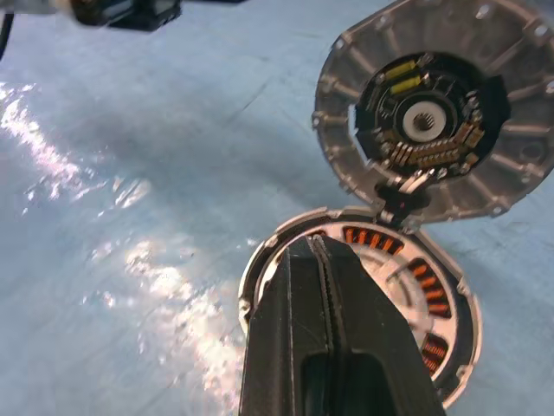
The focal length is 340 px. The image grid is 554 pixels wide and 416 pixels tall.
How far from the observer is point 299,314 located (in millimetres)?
66

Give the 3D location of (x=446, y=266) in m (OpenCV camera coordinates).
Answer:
(0.079, 0.027, 0.154)

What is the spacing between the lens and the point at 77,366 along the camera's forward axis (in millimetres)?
170

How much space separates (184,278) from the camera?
19.4 cm

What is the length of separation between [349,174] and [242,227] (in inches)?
3.06

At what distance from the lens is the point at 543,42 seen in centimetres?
10.2

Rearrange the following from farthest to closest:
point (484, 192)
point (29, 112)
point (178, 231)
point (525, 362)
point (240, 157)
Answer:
point (29, 112)
point (240, 157)
point (178, 231)
point (525, 362)
point (484, 192)

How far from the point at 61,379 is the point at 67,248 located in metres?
0.079

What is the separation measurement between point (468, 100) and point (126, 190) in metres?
0.211

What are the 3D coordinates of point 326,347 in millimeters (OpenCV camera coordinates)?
(10, 25, 60)

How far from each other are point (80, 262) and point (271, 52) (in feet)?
0.879

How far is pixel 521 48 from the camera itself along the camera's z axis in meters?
0.105

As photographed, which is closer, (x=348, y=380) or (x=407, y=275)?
(x=348, y=380)

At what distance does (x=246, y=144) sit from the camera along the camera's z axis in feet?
0.856

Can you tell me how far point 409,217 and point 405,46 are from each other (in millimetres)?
73

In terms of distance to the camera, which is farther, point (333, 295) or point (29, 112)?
point (29, 112)

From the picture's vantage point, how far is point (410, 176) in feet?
0.491

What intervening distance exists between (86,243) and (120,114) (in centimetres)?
13.3

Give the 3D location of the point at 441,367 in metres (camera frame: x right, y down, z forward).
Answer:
(0.067, 0.063, 0.133)

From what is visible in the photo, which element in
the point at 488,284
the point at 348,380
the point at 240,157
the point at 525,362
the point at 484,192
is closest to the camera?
the point at 348,380

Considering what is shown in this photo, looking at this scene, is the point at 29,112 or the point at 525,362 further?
the point at 29,112

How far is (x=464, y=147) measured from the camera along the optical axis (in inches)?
5.21

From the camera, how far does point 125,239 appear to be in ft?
0.704
